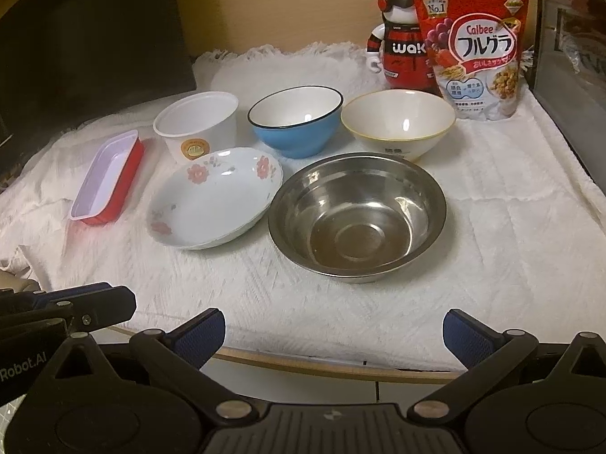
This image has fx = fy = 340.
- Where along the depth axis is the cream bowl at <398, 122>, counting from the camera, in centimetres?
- About 46.7 cm from the camera.
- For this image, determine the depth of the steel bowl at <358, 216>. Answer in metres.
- The camera is 0.379 m from the steel bowl at <358, 216>.
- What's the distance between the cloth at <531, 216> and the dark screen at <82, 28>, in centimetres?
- It comes to 89.5 cm.
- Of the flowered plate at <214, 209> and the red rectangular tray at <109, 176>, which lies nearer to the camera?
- Going with the flowered plate.
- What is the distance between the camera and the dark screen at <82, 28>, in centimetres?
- Somewhere near 47.0 cm.
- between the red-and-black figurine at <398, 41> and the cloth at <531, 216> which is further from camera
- It's the red-and-black figurine.
